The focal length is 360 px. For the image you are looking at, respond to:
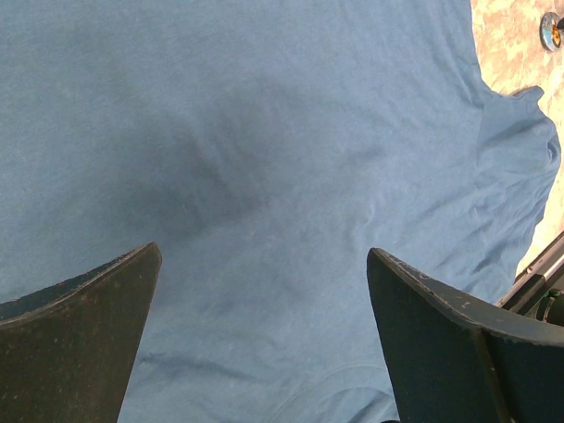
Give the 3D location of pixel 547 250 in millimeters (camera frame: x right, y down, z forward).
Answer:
(340, 50, 465)

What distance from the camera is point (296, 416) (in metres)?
0.278

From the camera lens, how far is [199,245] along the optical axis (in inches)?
8.83

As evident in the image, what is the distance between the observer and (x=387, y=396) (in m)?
0.332

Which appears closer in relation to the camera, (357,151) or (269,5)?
(269,5)

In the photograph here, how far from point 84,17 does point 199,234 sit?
131 millimetres

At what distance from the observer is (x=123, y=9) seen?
0.190m

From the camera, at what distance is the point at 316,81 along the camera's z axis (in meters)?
0.255

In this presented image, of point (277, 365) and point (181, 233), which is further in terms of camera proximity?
point (277, 365)

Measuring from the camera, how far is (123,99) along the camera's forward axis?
0.194 m

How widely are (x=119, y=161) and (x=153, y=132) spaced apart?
0.025m

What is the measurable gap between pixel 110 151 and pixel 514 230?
1.344ft

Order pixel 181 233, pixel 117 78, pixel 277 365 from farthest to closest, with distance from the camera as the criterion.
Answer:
pixel 277 365 → pixel 181 233 → pixel 117 78

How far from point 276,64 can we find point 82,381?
0.684ft

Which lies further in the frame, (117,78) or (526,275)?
(526,275)

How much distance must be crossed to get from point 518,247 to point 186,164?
1.244 ft

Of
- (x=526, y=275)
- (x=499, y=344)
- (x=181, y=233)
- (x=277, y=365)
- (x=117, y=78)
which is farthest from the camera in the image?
(x=526, y=275)

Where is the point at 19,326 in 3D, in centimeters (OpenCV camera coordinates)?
(-5.2, 2.3, 7.0)

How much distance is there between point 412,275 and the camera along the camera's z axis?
0.367 ft

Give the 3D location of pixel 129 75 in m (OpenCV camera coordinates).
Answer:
(-0.083, -0.074, 0.195)

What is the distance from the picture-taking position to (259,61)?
23.2 centimetres

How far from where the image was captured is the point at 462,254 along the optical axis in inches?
14.19

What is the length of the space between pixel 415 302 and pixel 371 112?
21.3 centimetres
